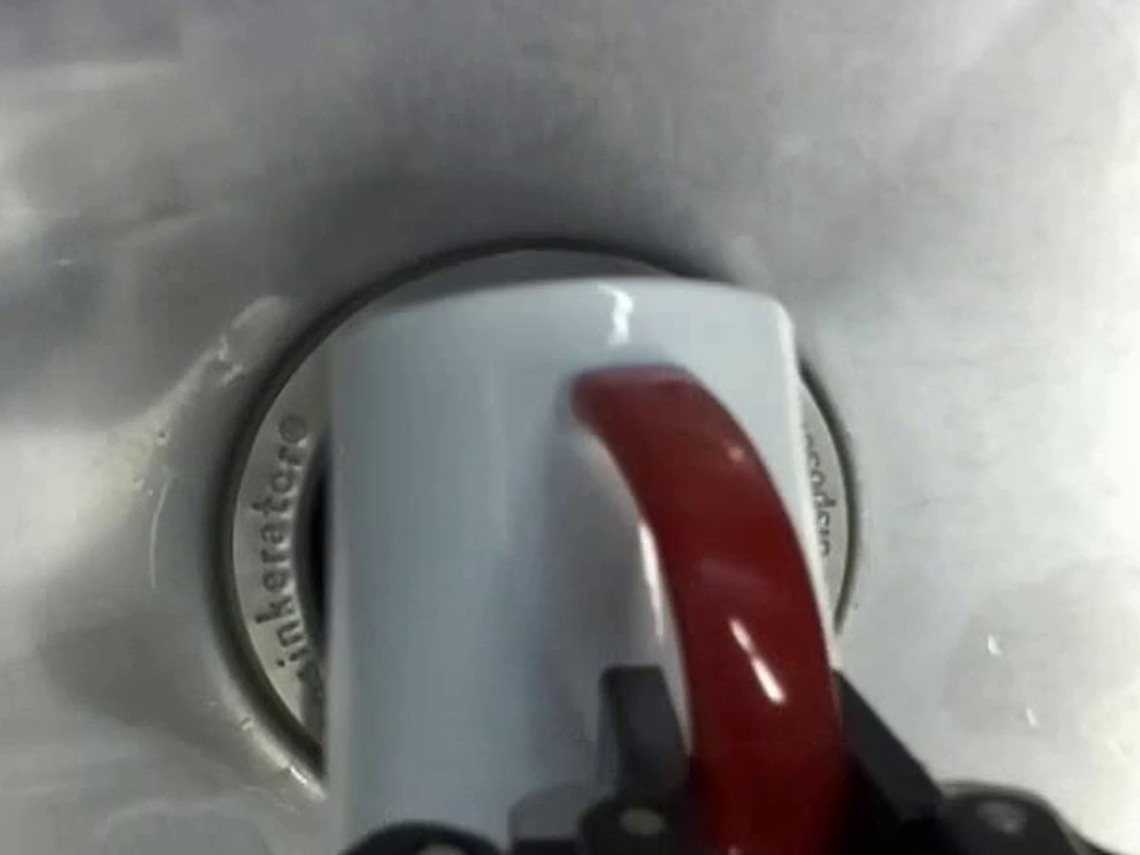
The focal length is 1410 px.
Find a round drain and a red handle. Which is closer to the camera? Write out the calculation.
Round drain: pixel (273, 554), depth ≈ 25.6 cm
Red handle: pixel (734, 595), depth ≈ 14.3 cm
Depths: 14.3 < 25.6
Closer: red handle
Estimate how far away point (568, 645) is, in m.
0.179
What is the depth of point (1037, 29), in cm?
22.6
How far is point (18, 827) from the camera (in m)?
0.275
